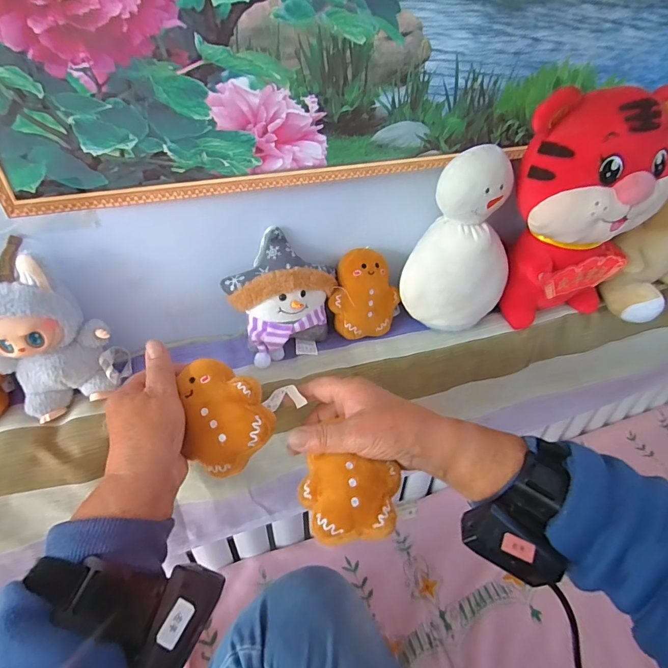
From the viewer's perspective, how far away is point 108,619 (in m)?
0.23

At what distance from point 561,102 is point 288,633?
0.60 meters

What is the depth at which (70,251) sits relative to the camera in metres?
0.37

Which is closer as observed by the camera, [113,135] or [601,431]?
[113,135]

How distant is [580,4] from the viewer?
0.39 meters

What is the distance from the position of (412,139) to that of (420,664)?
660 mm

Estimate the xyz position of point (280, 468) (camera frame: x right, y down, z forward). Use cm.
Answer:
(-6.4, 16.1, 48.9)

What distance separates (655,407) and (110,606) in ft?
3.28

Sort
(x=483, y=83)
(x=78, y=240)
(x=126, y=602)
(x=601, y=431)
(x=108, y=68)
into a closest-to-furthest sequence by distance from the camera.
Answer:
(x=126, y=602) → (x=108, y=68) → (x=78, y=240) → (x=483, y=83) → (x=601, y=431)

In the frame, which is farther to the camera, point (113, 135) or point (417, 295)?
point (417, 295)

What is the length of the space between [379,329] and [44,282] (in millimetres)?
335

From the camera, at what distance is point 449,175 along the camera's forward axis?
1.333ft

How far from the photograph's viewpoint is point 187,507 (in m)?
0.47

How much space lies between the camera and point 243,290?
1.363 ft

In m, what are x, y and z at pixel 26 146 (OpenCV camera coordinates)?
(-0.239, -0.145, 0.317)

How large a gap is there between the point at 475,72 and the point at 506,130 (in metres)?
0.08

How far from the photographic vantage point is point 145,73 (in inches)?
12.40

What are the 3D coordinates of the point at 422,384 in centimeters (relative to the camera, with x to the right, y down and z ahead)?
(10.8, 6.1, 49.4)

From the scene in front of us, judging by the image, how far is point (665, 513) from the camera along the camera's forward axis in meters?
0.28

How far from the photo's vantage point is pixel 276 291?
417mm

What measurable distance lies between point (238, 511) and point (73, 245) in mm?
348

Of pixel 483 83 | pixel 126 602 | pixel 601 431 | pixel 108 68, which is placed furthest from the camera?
pixel 601 431
